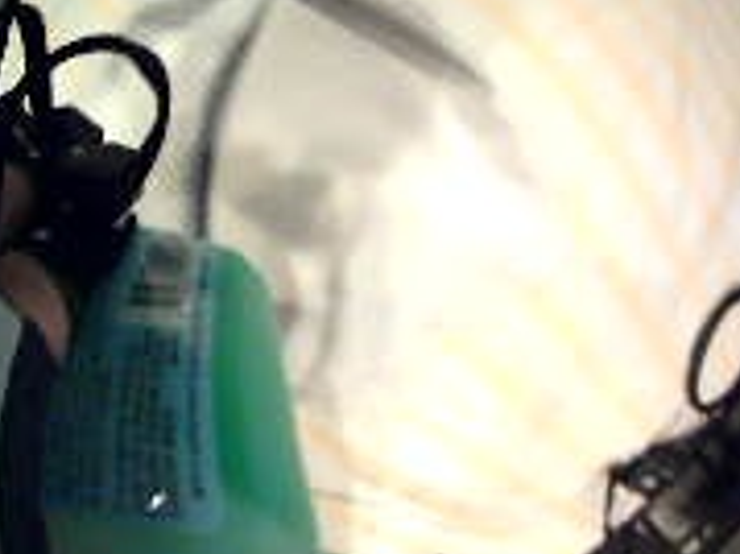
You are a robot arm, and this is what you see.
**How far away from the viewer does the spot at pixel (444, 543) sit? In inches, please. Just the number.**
11.0

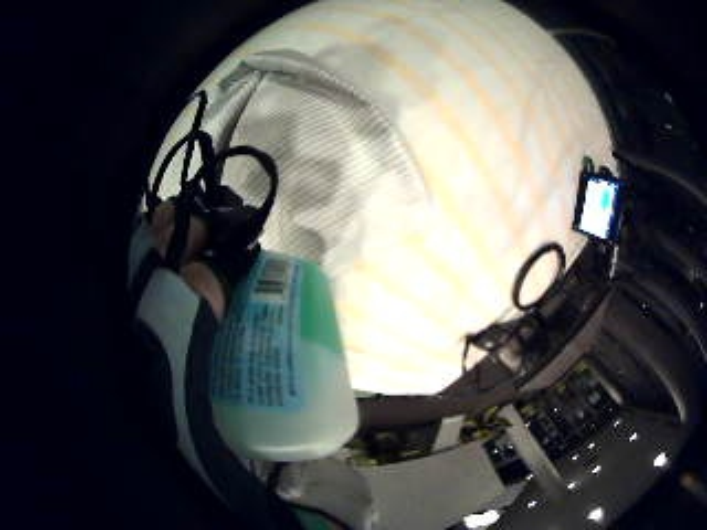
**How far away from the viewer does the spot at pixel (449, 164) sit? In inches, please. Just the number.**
7.0

